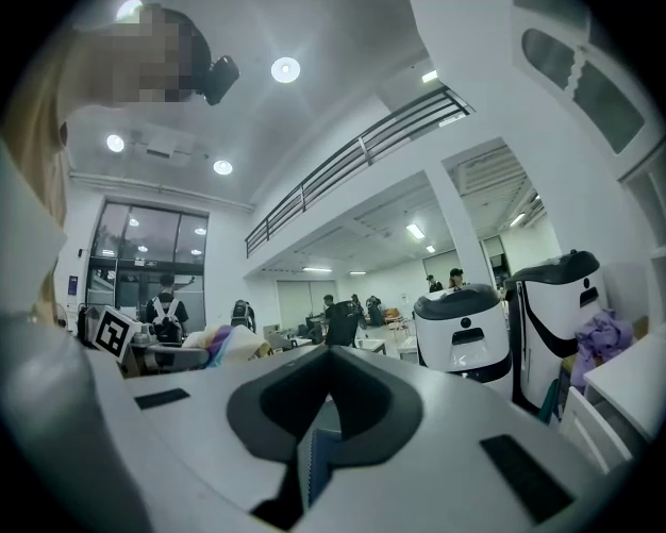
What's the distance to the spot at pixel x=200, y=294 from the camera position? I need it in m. 4.27 m
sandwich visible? No
